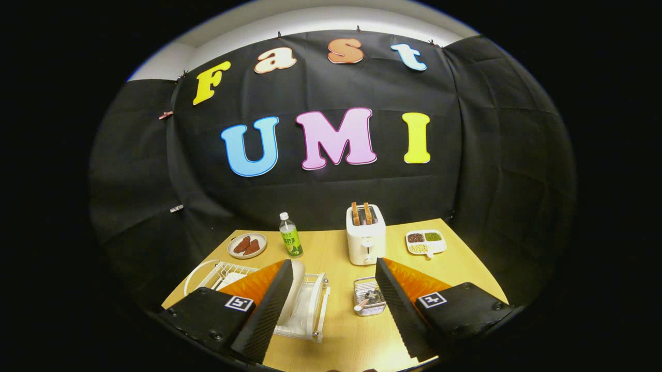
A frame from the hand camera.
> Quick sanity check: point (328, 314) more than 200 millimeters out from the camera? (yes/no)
Yes.
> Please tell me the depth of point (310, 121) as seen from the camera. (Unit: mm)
Roughly 692 millimeters.
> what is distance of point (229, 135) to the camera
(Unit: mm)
Roughly 670 millimeters.
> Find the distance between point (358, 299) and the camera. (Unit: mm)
Roughly 325 millimeters.
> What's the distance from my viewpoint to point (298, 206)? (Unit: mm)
Roughly 800 millimeters.
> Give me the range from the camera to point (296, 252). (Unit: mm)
Roughly 570 millimeters.
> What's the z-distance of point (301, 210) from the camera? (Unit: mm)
Roughly 805 millimeters.
